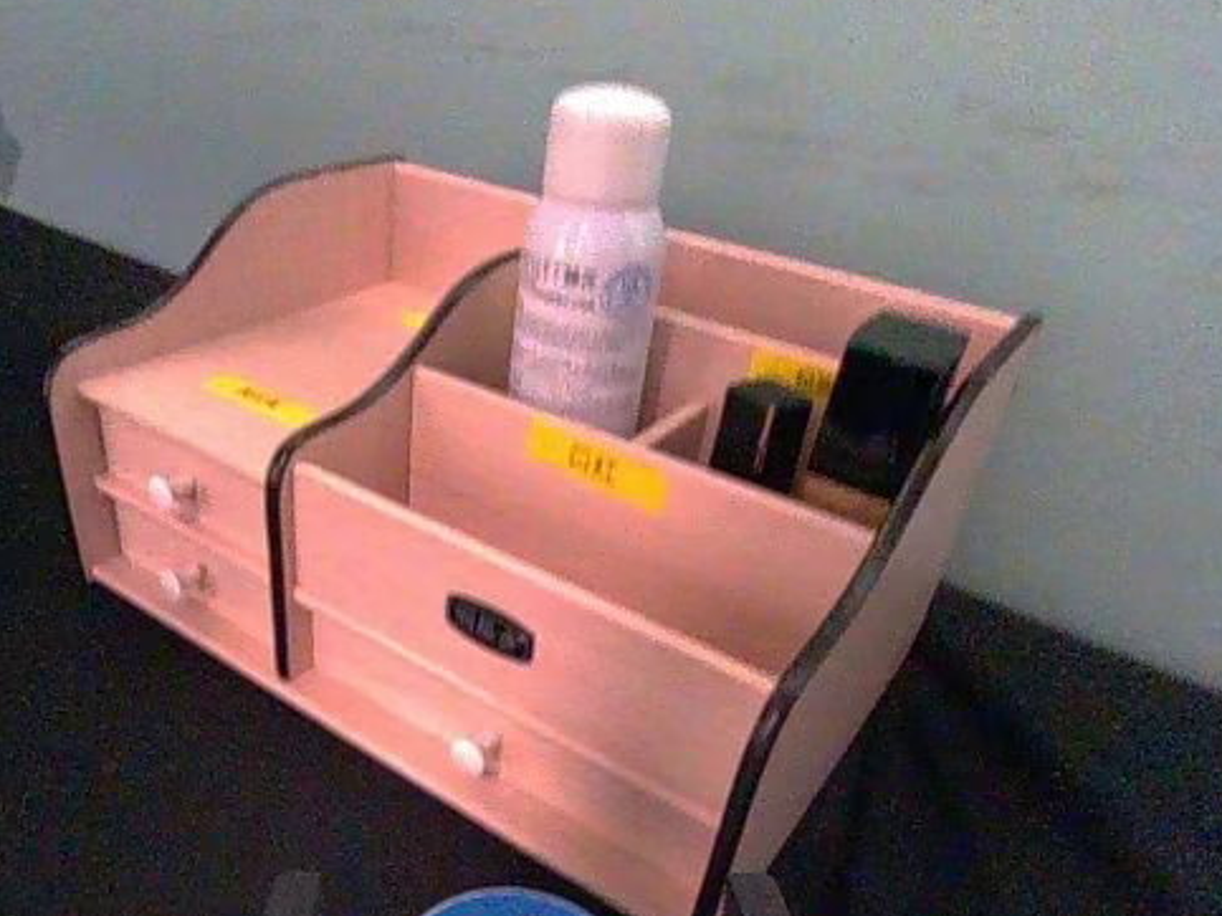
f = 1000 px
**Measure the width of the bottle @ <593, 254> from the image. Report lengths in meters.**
0.041 m

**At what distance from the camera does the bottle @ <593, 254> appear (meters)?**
0.291 m

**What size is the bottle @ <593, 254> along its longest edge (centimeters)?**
9.7 cm

